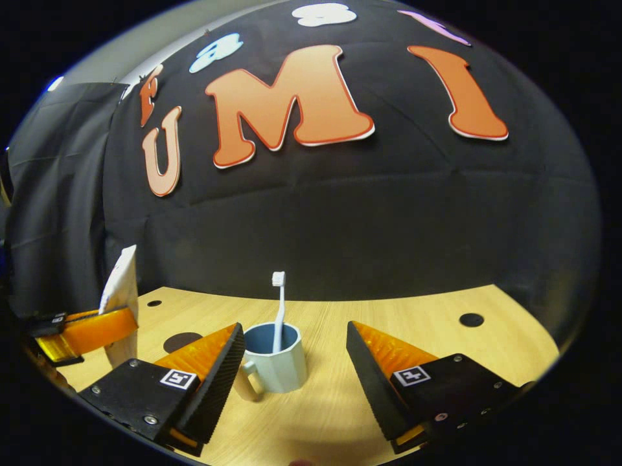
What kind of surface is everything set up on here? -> It's a light wooden tabletop with a few dark round spots on it.
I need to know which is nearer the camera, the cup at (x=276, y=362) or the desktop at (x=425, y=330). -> The cup.
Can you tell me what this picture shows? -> A fisheye view shows open gripper jaws around a pale cup with a white toothbrush in it, another orange gripper with a flat white item at the left, and a black backdrop with orange letters behind.
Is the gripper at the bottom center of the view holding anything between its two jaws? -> No, its jaws are open and empty.
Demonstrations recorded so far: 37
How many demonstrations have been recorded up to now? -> 37 demonstrations
